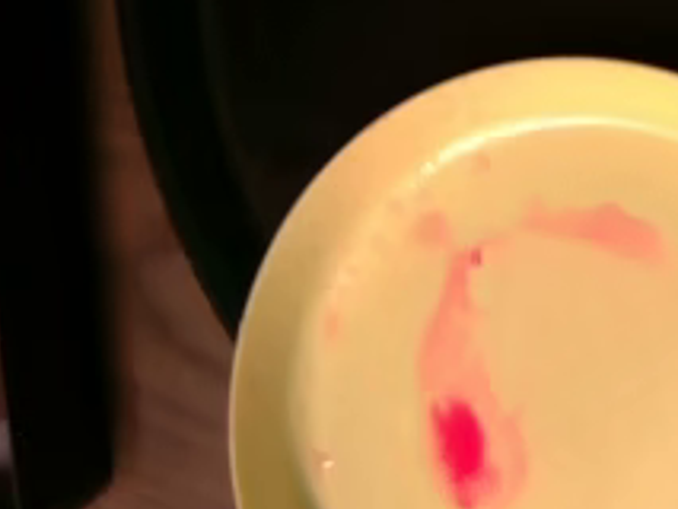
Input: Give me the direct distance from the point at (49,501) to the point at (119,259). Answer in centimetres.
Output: 8.4 centimetres
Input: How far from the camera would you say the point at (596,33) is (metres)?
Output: 0.252 metres
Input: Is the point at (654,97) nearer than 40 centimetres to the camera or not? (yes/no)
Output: yes
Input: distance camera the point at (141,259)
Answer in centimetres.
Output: 36.6 centimetres
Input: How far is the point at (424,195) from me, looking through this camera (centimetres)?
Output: 27.6 centimetres
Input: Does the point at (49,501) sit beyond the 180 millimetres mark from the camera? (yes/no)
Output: yes
